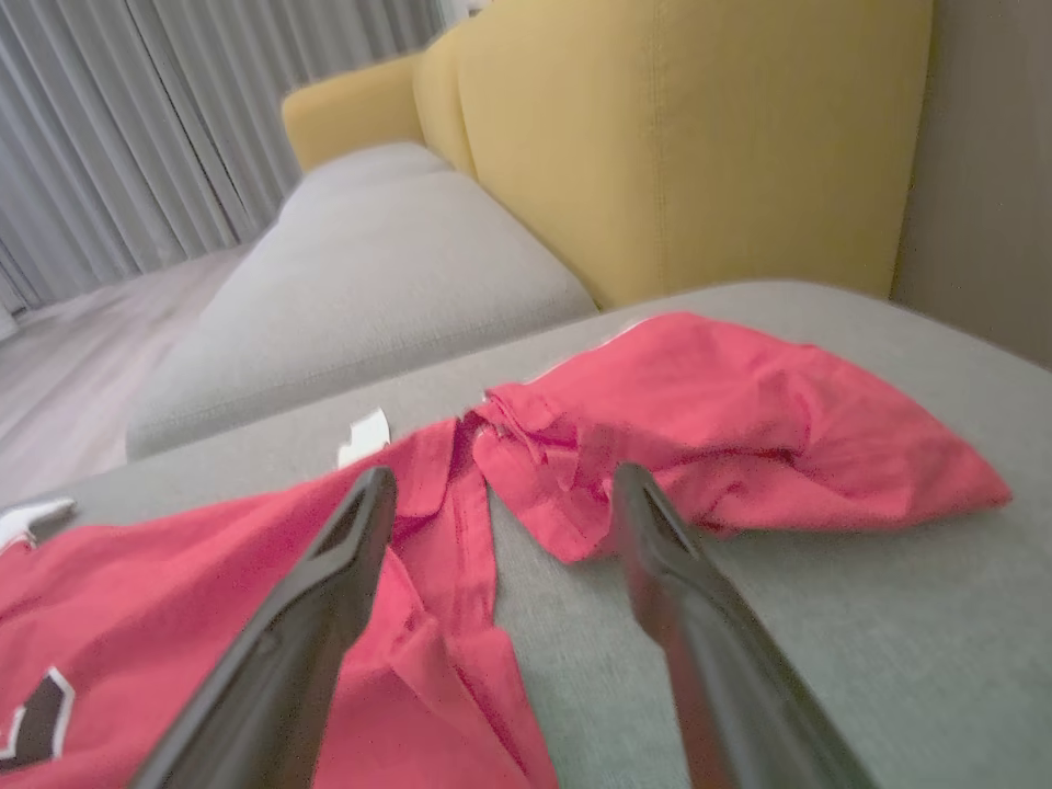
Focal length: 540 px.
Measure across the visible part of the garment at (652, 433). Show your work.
Physical span ≈ 18.6 cm
Opposite edges: (475, 452), (921, 406)
Span in the image = √((921 - 475)² + (452 - 406)²) = 448 px
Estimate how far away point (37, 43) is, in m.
2.654
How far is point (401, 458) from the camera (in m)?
0.268
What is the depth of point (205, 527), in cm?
27.4
